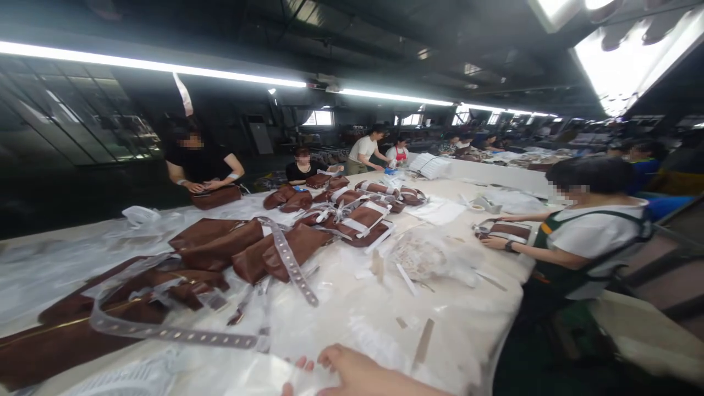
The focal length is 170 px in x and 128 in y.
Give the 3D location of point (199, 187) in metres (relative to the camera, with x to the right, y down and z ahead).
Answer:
(-1.190, -0.115, 1.292)

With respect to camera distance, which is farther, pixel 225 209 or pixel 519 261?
pixel 225 209

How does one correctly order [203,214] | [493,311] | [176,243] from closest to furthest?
[493,311] → [176,243] → [203,214]

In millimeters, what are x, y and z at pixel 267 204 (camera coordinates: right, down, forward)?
(-726, 57, 1372)

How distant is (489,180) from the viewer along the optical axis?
1.871 meters

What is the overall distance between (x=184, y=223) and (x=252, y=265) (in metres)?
0.856

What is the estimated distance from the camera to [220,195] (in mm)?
1468

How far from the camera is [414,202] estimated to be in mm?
1406

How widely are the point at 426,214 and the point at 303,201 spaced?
96.3cm

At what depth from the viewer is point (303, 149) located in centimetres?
192.1

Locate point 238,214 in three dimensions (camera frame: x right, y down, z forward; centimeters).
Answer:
(-90.2, 15.0, 129.4)

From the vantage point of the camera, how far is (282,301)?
2.177ft

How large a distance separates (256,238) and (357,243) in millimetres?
533

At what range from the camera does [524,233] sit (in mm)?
1021

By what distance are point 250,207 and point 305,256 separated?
0.937 m

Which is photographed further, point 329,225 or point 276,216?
point 276,216

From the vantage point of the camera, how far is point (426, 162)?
1.997m

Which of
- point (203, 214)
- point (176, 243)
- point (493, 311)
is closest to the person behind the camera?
point (493, 311)

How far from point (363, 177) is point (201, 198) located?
65.60 inches

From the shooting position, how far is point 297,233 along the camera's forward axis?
32.99 inches

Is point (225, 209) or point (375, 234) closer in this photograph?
point (375, 234)

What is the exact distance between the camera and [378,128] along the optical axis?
2260mm

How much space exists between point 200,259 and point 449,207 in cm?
161.1
